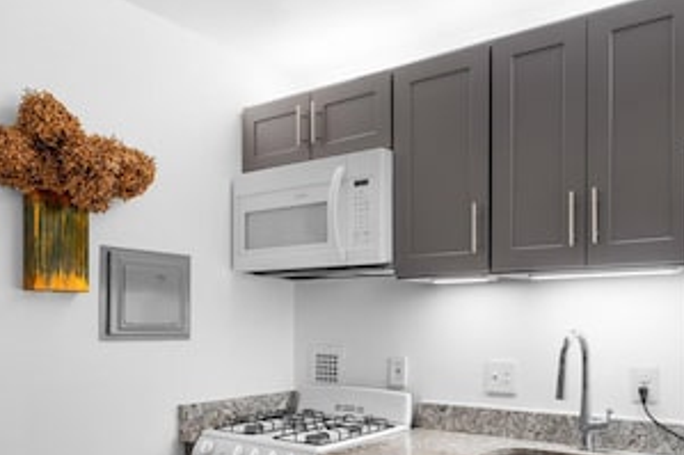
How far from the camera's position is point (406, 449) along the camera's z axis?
218 centimetres

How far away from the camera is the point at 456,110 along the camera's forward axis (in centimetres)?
233

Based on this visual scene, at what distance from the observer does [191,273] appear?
2.68 meters

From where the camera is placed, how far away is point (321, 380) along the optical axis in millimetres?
2983

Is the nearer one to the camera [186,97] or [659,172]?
[659,172]

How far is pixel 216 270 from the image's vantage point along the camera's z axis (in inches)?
110

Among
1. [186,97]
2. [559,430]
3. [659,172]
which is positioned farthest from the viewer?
[186,97]

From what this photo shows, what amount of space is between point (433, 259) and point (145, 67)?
1294 mm

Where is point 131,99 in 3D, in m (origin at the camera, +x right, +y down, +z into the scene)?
(-0.76, -0.45, 2.56)

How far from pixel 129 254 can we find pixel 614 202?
1.65 metres

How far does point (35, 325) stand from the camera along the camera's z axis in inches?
85.7

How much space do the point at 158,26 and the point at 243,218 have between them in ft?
2.58

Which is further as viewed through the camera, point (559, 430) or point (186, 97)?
point (186, 97)

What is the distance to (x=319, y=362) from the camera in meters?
3.00

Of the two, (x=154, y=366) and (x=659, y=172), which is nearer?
(x=659, y=172)

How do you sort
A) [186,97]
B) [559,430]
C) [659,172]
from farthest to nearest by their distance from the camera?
[186,97], [559,430], [659,172]

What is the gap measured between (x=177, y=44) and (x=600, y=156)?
1.67m

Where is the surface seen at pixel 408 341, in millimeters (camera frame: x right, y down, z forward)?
(277, 482, 2732)

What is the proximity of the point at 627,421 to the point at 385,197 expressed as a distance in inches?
44.1

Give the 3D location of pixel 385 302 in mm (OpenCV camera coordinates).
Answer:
(187, 330, 2822)

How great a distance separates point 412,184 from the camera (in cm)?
240

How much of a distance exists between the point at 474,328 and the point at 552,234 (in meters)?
0.63

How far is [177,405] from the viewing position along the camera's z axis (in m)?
2.58
